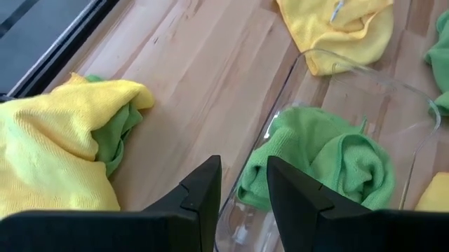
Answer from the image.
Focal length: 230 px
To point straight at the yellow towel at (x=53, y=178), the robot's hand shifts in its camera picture down.
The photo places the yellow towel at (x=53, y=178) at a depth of 0.246 m.
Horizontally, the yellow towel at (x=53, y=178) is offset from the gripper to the left.
